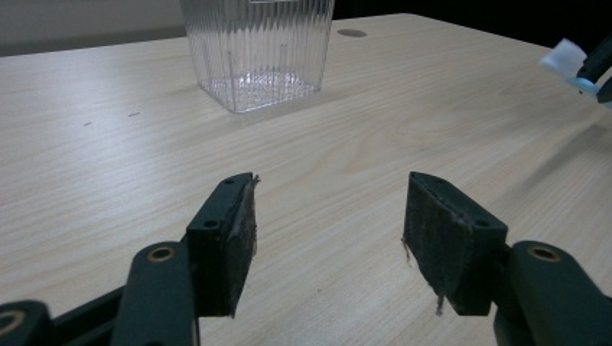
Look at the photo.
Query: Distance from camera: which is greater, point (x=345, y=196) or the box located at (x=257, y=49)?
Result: The box located at (x=257, y=49)
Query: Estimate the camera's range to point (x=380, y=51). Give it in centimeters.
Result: 43.4 cm
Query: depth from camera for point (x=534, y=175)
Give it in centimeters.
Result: 22.5 cm
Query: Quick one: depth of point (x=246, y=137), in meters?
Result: 0.240 m
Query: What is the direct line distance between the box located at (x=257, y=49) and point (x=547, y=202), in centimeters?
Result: 23.0 cm
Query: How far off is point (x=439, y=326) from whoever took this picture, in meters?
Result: 0.133 m
